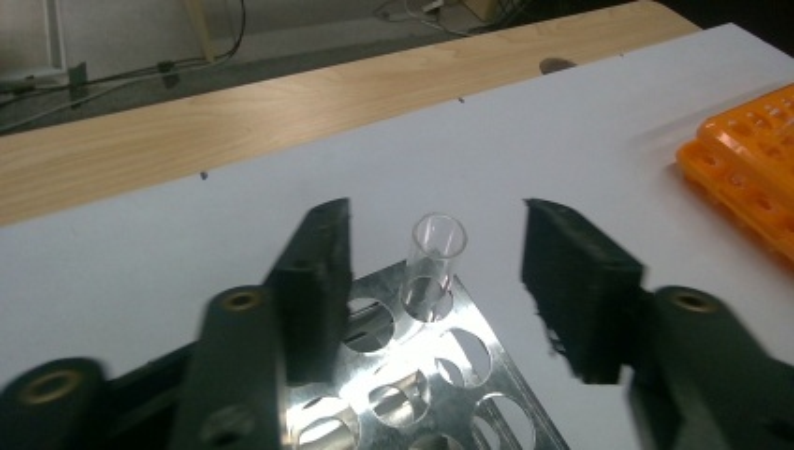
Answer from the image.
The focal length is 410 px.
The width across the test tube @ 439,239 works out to 0.6 inches.
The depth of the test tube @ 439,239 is 4.3 inches.
